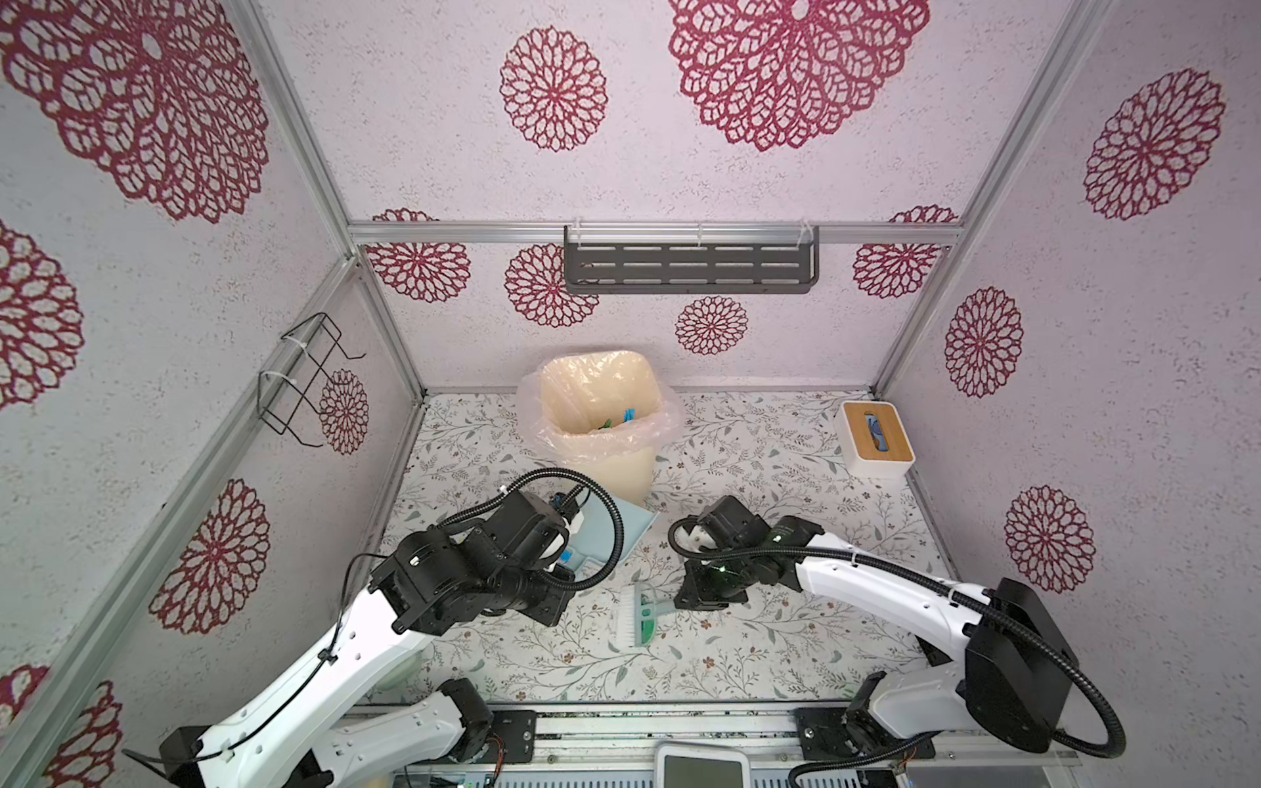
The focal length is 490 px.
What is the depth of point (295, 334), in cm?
80.2
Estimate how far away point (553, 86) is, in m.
0.769
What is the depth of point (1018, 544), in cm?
86.0
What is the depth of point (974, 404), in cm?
96.5
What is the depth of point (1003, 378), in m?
0.888
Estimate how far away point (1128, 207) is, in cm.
66.0
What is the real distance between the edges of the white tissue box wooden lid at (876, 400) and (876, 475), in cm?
18.9
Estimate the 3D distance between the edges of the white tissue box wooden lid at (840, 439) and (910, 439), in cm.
15.2
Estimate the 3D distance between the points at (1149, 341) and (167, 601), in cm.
128.1
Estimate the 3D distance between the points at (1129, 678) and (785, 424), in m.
0.694
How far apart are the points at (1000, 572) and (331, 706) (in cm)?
104.4
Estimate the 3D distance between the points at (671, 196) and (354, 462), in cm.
82.1
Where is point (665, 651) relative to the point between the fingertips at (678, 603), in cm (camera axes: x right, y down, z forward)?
-1.8, 9.8, 4.2
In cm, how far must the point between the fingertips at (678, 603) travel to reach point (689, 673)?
13.0
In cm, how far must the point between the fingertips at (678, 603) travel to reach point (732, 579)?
14.9
